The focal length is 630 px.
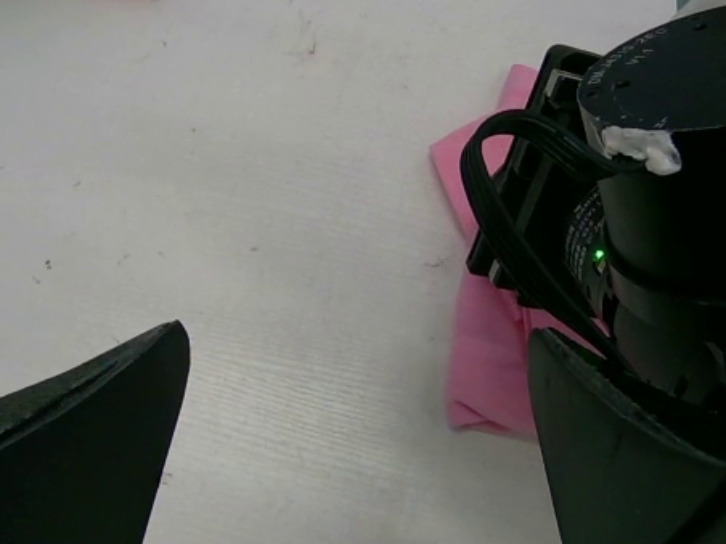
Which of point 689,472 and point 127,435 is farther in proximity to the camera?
point 127,435

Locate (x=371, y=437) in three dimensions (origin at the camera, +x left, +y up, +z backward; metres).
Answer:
(-0.005, -0.087, -0.333)

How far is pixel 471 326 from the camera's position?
0.35 meters

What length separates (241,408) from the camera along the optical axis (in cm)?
33.4

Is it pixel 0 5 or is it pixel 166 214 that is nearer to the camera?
pixel 166 214

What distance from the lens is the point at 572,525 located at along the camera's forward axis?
0.374 feet

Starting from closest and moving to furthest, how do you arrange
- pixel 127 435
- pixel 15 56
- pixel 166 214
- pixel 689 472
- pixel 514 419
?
pixel 689 472 → pixel 127 435 → pixel 514 419 → pixel 166 214 → pixel 15 56

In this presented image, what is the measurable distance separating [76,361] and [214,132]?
156mm

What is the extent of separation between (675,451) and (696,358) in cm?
8.7

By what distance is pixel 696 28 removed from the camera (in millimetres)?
153

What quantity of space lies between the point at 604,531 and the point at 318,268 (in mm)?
277

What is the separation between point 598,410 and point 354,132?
32.0cm

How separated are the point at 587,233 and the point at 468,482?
0.556 ft

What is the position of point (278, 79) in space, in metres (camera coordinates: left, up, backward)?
(0.054, 0.125, -0.408)

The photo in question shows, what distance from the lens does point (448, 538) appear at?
0.32 meters

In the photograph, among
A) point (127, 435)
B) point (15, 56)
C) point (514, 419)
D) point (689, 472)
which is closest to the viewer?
point (689, 472)

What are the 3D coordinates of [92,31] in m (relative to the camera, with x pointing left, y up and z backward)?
(0.177, 0.157, -0.412)

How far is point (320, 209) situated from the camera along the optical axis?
1.239ft

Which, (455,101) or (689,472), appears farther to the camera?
(455,101)

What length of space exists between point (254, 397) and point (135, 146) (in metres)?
0.17

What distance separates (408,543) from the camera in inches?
12.43

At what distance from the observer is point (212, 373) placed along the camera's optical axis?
0.34 metres

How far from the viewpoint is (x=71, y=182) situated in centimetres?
37.4
